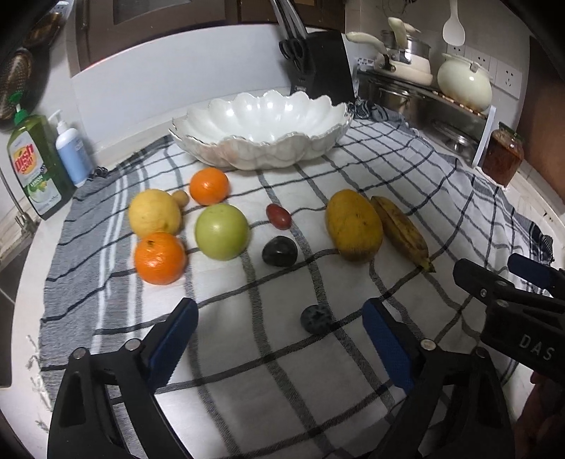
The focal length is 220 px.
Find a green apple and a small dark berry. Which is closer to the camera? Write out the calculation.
Green apple: at (221, 231), depth ≈ 16.6 cm
Small dark berry: at (315, 319), depth ≈ 13.9 cm
Comparison: 13.9 < 16.6
Closer to the camera: small dark berry
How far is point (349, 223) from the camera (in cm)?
17.4
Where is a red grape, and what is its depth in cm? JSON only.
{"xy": [278, 216], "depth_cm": 20.5}
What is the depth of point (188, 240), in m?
0.205
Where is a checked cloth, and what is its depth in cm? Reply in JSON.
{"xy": [406, 170], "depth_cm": 29.7}
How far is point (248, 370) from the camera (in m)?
0.127
